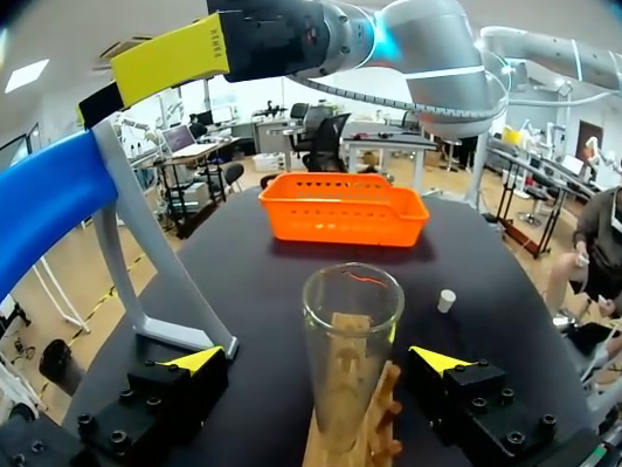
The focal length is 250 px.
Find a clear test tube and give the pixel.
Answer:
(352, 342)

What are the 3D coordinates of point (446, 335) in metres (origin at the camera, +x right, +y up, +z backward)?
(0.169, -0.123, -0.256)

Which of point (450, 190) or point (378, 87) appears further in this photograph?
point (378, 87)

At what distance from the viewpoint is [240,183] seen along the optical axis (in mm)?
3261

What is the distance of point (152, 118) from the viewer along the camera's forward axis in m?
4.263

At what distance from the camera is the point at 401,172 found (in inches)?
135.25

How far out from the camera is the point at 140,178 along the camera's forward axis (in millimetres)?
3637

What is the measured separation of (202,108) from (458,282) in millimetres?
6300

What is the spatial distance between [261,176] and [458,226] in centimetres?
329.5

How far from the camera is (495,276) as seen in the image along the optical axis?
1.111ft

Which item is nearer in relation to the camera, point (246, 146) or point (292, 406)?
point (292, 406)

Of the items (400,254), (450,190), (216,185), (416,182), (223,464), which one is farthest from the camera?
(450,190)

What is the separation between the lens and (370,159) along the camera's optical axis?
3774mm

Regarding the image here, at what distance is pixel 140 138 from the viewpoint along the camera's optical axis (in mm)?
2710

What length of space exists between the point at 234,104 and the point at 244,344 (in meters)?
5.714

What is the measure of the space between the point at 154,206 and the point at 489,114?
141.14 inches

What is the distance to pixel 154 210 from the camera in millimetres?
2820

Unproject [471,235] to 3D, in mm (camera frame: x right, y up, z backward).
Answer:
(344, 3, -454)
